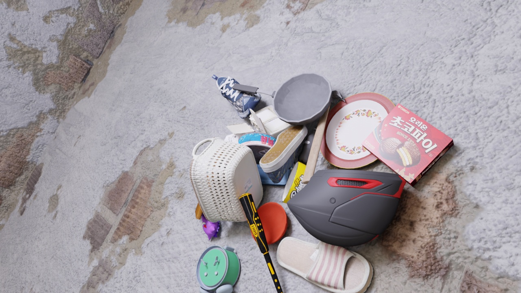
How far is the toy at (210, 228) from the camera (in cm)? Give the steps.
Opposite edges: (202, 213), (210, 240)
Physical span across the view ≈ 8.7 cm
Span in pixels = √((210 - 202)² + (240 - 213)²) = 28 px
Focal length ≈ 370 px
Depth = focal length · physical span / span in pixels = 370 · 8.7 / 28 = 115.0 cm
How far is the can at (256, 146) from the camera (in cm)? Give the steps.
Opposite edges: (275, 138), (256, 162)
Physical span across the view ≈ 9.4 cm
Span in pixels = √((275 - 256)² + (162 - 138)²) = 31 px
Depth = focal length · physical span / span in pixels = 370 · 9.4 / 31 = 112.2 cm
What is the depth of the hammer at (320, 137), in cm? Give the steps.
Opposite edges: (340, 92), (302, 180)
Physical span across the view ≈ 26.0 cm
Span in pixels = √((340 - 302)² + (180 - 92)²) = 96 px
Depth = focal length · physical span / span in pixels = 370 · 26.0 / 96 = 100.2 cm
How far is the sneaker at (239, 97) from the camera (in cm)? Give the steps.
Opposite edges: (212, 75), (253, 108)
Physical span across the view ≈ 18.4 cm
Span in pixels = √((253 - 212)² + (108 - 75)²) = 53 px
Depth = focal length · physical span / span in pixels = 370 · 18.4 / 53 = 128.5 cm
